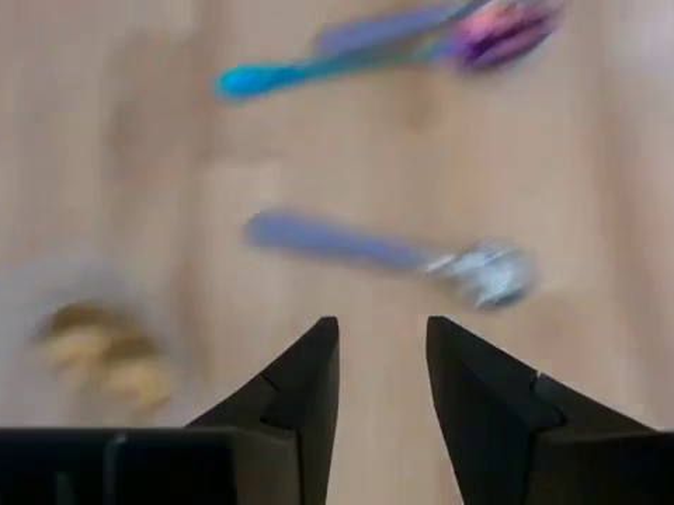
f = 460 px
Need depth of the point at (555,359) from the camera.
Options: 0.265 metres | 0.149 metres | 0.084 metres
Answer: 0.265 metres
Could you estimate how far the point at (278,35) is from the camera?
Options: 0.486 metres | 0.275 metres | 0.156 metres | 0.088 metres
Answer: 0.275 metres
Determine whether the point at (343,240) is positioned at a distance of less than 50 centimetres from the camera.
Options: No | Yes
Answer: Yes
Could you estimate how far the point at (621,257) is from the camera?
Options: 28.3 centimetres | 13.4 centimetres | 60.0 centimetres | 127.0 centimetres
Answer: 28.3 centimetres
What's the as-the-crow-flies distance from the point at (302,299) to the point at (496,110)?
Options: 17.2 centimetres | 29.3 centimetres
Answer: 17.2 centimetres
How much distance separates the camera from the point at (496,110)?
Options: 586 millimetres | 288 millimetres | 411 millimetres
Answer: 288 millimetres
